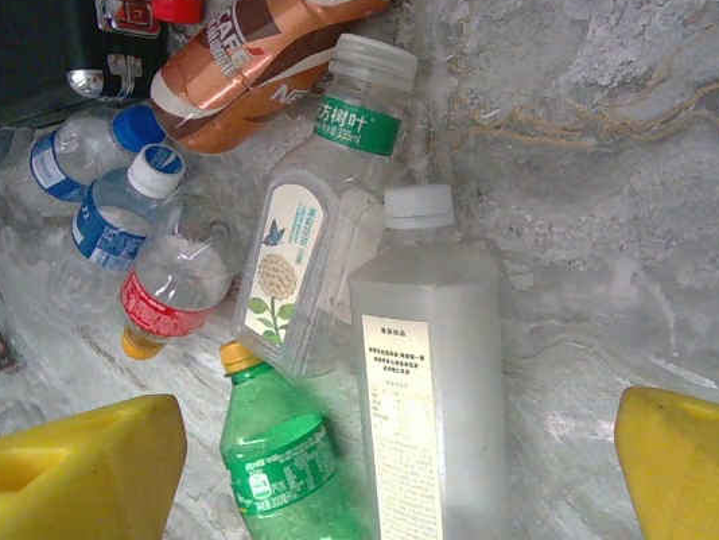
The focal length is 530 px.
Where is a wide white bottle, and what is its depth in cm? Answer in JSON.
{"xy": [424, 298], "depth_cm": 21.0}
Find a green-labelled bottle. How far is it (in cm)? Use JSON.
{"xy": [275, 445], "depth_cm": 29.2}
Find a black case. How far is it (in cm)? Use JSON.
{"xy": [62, 35], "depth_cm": 33.1}
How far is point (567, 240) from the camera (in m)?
0.23
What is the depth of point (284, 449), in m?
0.29
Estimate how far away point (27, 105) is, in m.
0.38
